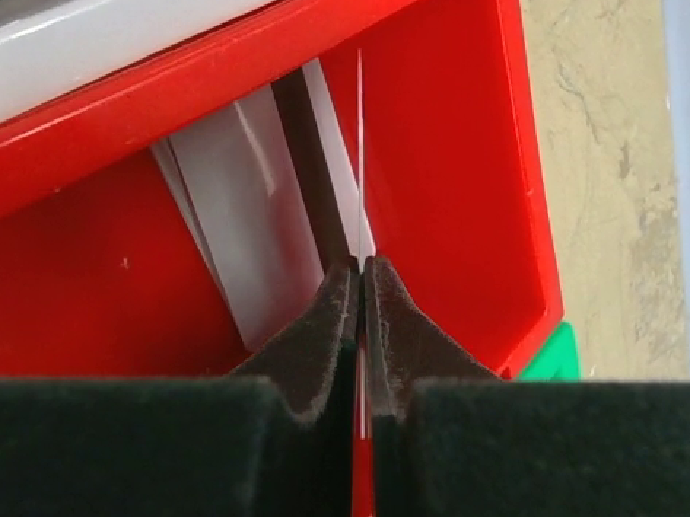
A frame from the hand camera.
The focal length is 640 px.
> Suppose another picture is butted against this photo's right edge. Is the green bin at [549, 360] nearer that shared border than the opposite edge?
A. no B. yes
B.
> When the wrist drifts right in the image from above the silver-grey card at [241, 206], is it going toward or away from the thin card at [361, 169]?
A. away from B. toward
B.
> Is the silver-grey card at [241, 206]'s center x pixel coordinate greater than the thin card at [361, 169]'s?
A. no B. yes
A.
